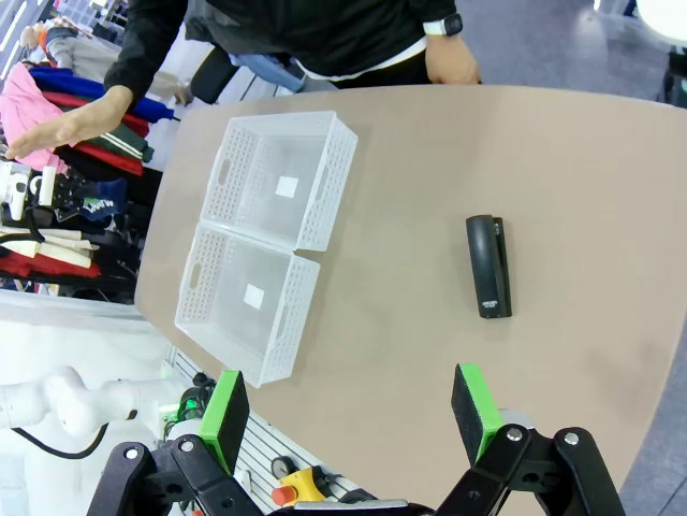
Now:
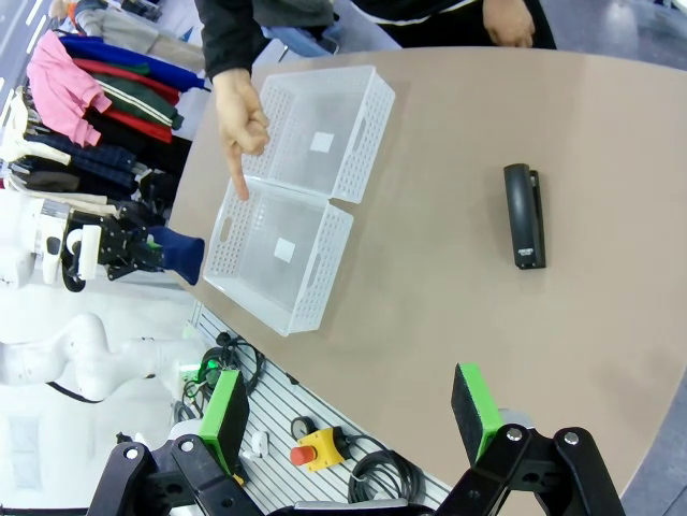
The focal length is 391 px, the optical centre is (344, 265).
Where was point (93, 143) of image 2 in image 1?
[65, 178]
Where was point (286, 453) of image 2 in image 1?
[268, 490]
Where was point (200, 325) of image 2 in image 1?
[177, 364]
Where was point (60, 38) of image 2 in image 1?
[30, 70]
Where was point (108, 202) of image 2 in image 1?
[83, 237]
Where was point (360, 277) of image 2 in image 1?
[328, 326]
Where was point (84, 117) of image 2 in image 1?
[55, 152]
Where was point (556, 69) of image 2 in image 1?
[521, 108]
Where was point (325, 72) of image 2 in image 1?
[287, 116]
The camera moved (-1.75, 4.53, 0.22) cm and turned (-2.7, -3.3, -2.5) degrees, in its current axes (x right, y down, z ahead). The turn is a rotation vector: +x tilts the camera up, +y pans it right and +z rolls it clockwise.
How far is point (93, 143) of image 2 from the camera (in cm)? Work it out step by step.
Same point in image 1: (65, 178)
Lens distortion: too large to triangulate
Depth ~ 152.3 cm
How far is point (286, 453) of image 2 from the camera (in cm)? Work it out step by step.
Same point in image 1: (268, 490)
Lens distortion: too large to triangulate
Depth ~ 83.3 cm
